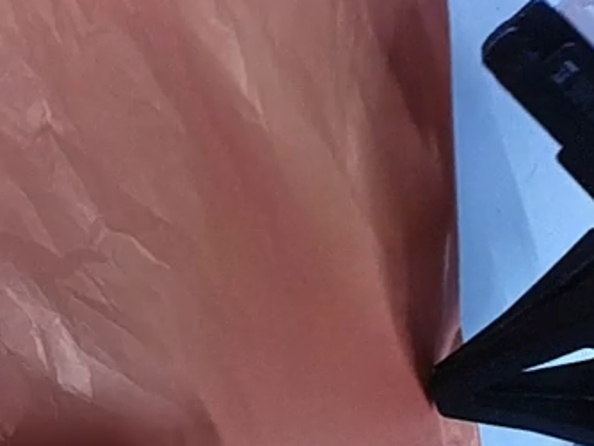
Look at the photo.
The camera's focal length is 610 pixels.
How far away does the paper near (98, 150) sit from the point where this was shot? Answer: 5.4 inches
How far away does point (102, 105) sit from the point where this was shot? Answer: 5.5 inches
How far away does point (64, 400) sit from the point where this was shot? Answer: 5.2 inches
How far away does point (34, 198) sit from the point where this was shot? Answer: 5.1 inches
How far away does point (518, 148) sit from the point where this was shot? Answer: 9.9 inches
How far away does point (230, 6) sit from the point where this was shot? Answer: 6.3 inches
